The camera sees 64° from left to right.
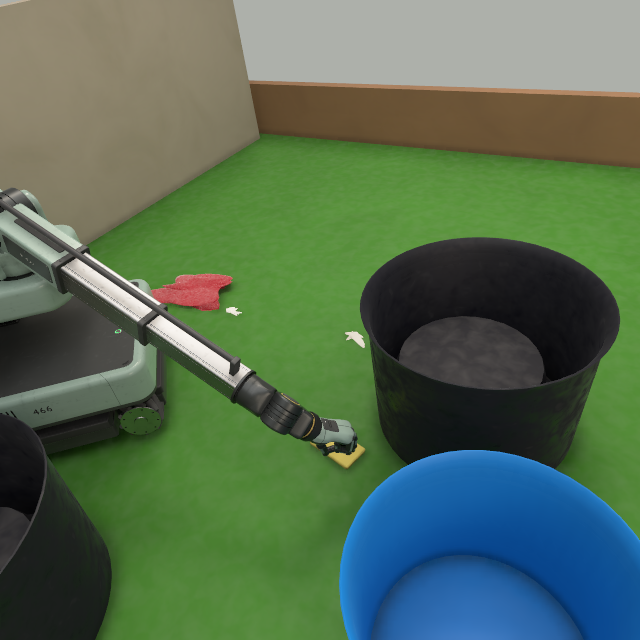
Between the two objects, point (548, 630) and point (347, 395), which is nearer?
point (548, 630)

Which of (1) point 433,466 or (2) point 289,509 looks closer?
(1) point 433,466

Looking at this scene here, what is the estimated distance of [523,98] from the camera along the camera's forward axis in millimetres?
2521

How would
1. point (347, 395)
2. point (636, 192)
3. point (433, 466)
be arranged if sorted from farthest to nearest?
1. point (636, 192)
2. point (347, 395)
3. point (433, 466)

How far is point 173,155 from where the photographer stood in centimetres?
284.7

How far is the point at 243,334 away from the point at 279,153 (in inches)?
67.77

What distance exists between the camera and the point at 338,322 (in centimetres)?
181.6

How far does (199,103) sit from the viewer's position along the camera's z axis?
291.4 centimetres

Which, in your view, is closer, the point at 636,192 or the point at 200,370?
the point at 200,370

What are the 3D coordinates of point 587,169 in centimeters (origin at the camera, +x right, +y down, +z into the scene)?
(130.1, -73.2, 249.4)

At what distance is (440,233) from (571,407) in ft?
4.05

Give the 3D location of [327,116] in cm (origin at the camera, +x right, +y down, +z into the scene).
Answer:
(4.6, -125.2, 315.6)

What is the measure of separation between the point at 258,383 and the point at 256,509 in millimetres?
395

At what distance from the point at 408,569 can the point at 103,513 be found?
2.572 feet

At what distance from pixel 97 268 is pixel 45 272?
0.525 ft

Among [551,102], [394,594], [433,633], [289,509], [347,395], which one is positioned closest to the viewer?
[433,633]

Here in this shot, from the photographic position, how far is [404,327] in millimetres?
1515

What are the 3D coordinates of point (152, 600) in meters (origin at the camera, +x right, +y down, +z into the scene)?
(-0.372, 0.623, 1.138)

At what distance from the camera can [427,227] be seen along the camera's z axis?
225.2 centimetres

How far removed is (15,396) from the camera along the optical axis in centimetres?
133.1

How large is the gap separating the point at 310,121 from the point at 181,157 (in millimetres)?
868

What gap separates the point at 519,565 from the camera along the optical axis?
1.07 m

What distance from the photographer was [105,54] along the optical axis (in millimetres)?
2367
